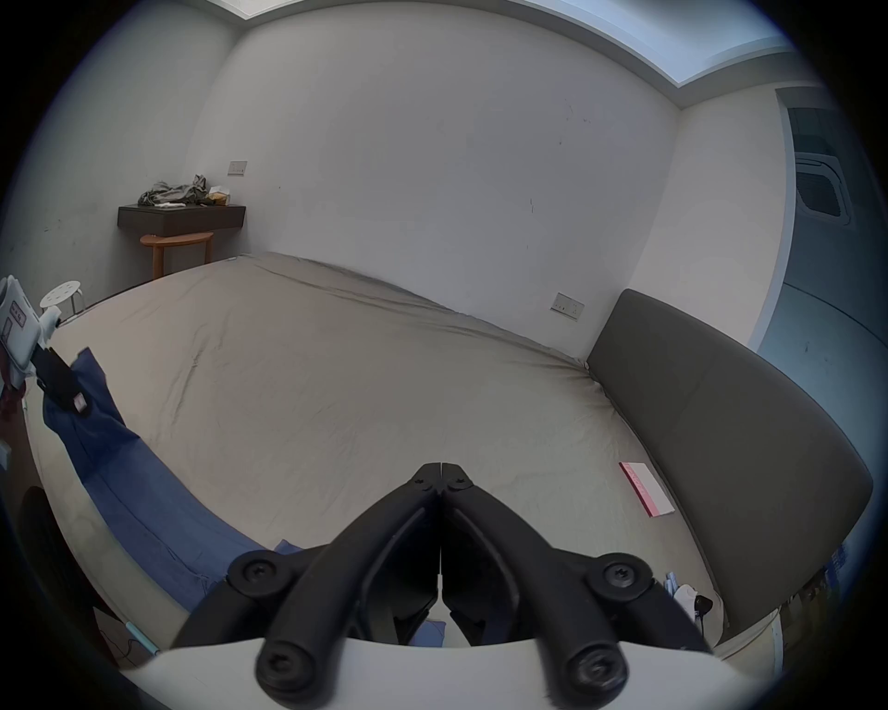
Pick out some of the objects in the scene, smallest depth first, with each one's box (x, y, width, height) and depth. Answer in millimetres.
1. pink and white book: [619, 462, 55, 55]; 527 mm
2. white wall socket: [551, 293, 33, 27]; 1307 mm

